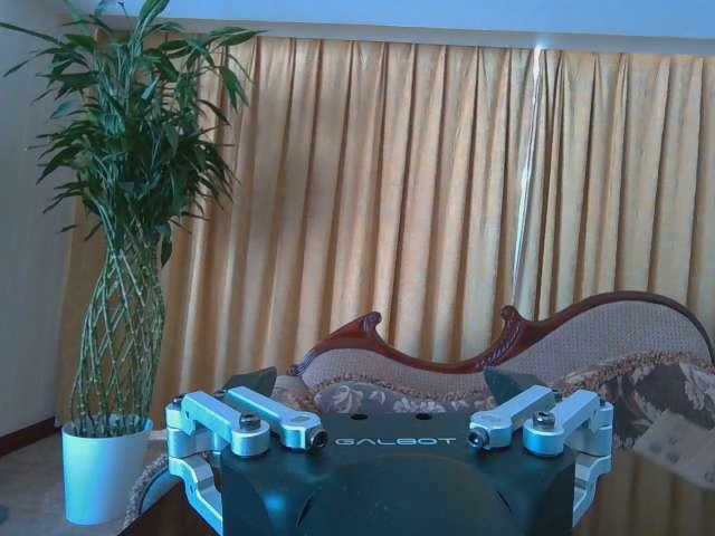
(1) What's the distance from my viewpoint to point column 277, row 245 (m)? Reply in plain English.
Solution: Maybe 2.44 metres.
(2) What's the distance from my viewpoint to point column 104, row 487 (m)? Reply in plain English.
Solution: Maybe 1.68 metres.
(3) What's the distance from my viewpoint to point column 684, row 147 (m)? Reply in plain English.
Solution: Maybe 2.28 metres.
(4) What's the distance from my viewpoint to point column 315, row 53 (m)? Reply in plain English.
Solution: Maybe 2.44 metres.
